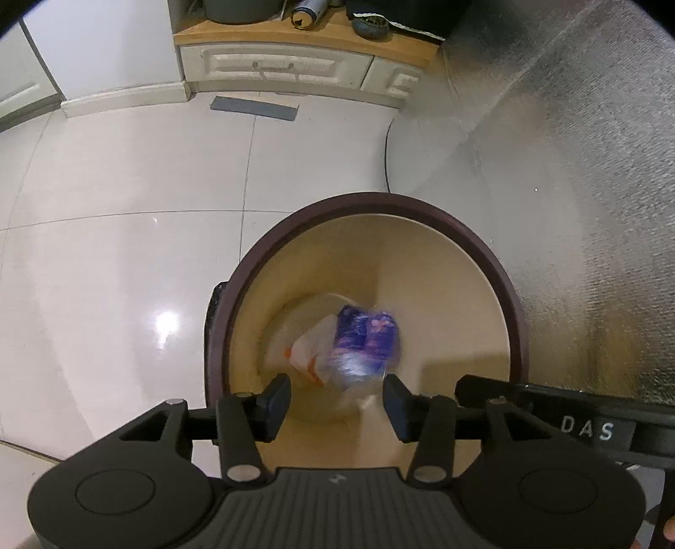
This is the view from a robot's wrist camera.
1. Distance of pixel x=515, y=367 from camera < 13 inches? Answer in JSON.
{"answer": true}
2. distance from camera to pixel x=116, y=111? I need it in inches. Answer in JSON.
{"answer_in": 25.1}
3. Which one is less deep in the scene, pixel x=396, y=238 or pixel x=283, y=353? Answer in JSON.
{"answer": "pixel x=396, y=238"}
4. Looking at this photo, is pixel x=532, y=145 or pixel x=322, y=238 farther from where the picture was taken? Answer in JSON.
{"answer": "pixel x=532, y=145"}
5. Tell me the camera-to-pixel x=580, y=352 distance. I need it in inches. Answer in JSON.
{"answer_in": 9.7}
